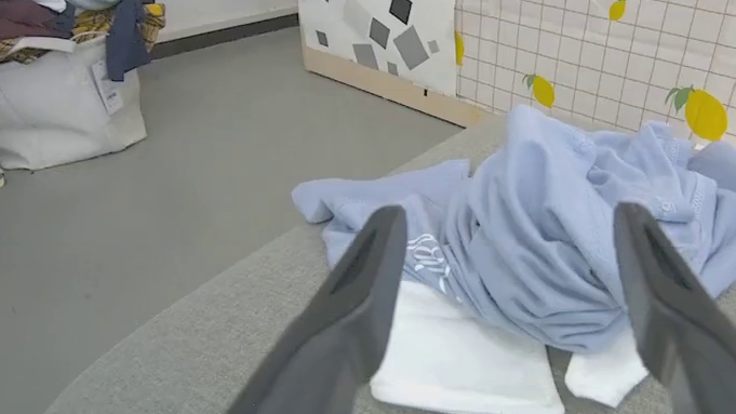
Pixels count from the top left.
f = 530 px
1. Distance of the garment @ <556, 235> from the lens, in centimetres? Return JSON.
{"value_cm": 23.2}
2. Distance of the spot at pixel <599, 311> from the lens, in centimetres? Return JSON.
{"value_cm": 23.2}
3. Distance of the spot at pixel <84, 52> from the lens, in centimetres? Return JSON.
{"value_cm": 115.4}
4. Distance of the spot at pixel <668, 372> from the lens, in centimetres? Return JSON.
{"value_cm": 7.5}
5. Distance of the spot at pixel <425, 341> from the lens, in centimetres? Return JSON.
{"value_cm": 26.6}
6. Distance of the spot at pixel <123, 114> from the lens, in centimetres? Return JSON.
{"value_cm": 126.0}
